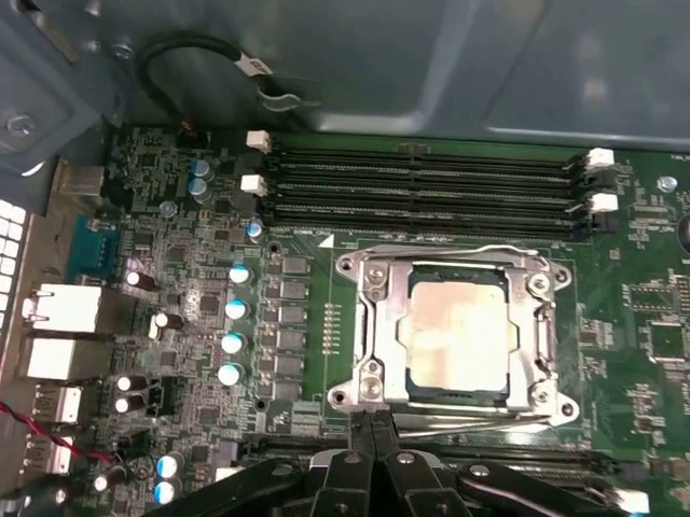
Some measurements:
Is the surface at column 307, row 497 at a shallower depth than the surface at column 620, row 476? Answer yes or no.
Yes

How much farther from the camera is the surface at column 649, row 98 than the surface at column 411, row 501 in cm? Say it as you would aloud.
Eight centimetres

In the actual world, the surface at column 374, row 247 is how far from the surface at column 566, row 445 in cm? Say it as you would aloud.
Eleven centimetres

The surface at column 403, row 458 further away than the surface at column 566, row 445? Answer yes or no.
No

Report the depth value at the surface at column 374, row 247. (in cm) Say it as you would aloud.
Nineteen centimetres

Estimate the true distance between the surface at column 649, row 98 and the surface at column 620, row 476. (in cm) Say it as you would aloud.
Fifteen centimetres

